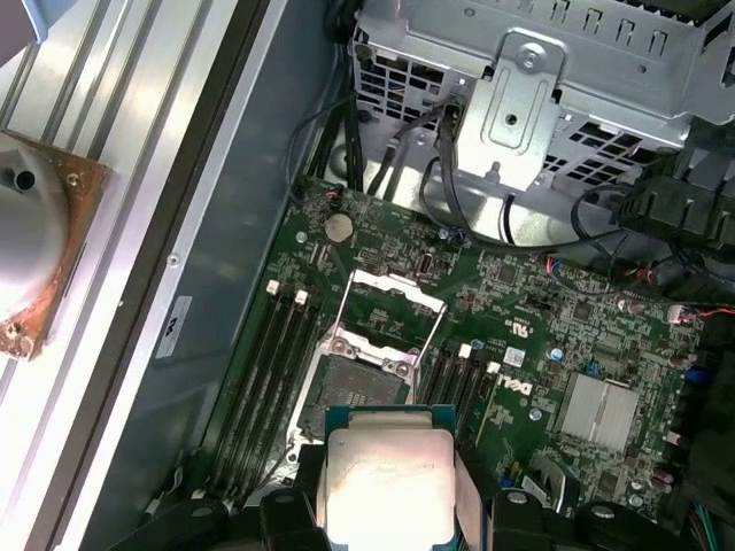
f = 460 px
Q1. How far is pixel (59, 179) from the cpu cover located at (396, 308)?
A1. I get 27.0 centimetres.

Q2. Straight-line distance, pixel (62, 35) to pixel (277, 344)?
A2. It comes to 30.2 centimetres.

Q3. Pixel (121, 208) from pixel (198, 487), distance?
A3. That's roughly 21.2 centimetres.

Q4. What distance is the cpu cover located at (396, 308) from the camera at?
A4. I'd say 32.0 centimetres.

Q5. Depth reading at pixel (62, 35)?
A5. 35.7 centimetres from the camera.

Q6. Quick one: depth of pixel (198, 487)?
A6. That's 30.2 centimetres.

